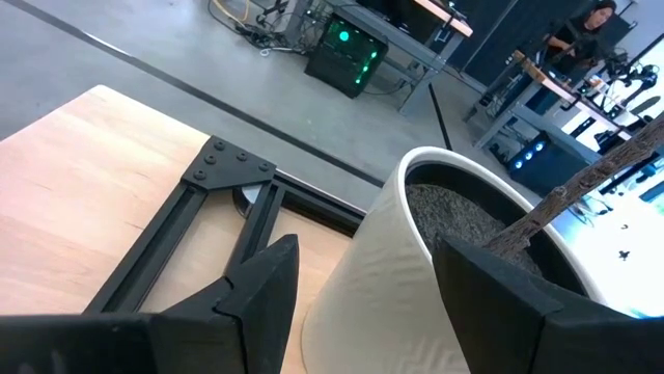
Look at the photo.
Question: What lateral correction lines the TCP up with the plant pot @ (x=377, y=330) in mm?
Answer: 8 to the right

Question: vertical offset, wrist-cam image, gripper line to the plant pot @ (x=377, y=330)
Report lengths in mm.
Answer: 53 down

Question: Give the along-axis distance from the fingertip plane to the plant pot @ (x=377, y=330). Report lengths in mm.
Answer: 21

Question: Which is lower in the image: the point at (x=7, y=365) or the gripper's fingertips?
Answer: the point at (x=7, y=365)

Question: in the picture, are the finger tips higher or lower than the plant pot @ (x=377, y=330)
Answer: higher

